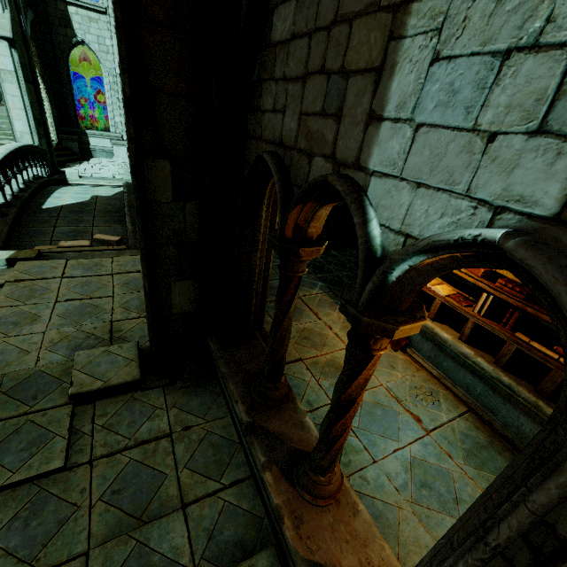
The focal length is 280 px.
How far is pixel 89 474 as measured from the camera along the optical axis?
9.59ft

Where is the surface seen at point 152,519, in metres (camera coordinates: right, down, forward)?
(-1.23, 2.23, 2.67)

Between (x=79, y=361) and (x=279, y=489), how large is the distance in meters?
3.23

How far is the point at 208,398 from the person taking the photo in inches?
153

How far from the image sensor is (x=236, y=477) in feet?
10.1

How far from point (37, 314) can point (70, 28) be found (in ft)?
61.4

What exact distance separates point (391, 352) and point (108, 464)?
15.1 feet

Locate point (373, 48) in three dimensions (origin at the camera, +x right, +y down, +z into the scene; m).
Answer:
(0.45, -1.16, 1.40)

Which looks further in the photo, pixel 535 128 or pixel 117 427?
pixel 117 427

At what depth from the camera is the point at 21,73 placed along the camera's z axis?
11.1 metres

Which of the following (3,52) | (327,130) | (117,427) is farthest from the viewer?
(3,52)

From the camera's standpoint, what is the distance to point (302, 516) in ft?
7.23

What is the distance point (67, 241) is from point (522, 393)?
389 inches

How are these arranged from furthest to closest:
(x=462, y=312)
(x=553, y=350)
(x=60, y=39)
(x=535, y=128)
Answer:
(x=60, y=39), (x=462, y=312), (x=553, y=350), (x=535, y=128)

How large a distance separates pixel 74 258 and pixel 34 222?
2717mm

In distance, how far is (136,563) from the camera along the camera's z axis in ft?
7.84

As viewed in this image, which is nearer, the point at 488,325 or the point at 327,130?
the point at 327,130

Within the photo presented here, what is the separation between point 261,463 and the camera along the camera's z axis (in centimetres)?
250

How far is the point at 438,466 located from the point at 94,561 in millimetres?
3713

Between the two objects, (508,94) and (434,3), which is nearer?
(508,94)

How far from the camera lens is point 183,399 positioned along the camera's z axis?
151 inches

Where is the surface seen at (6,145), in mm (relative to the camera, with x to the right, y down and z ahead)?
(-8514, -4237, 8719)

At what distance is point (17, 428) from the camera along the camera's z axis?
3137 millimetres
